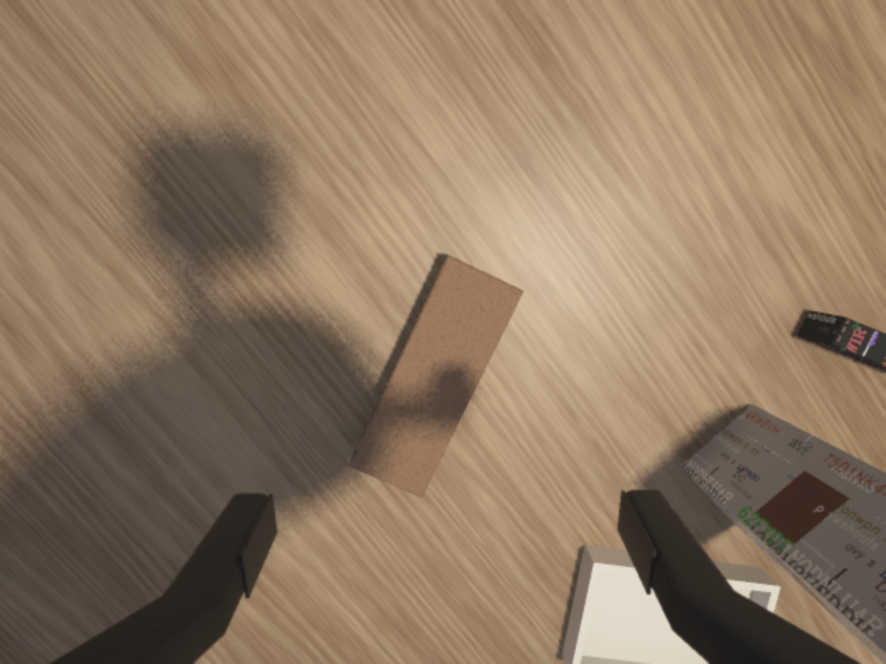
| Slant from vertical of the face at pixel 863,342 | 90° |
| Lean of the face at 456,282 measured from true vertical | 90° |
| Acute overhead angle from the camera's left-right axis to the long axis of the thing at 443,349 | 65° |
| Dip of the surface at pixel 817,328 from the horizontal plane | 90° |
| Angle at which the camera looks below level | 80° |
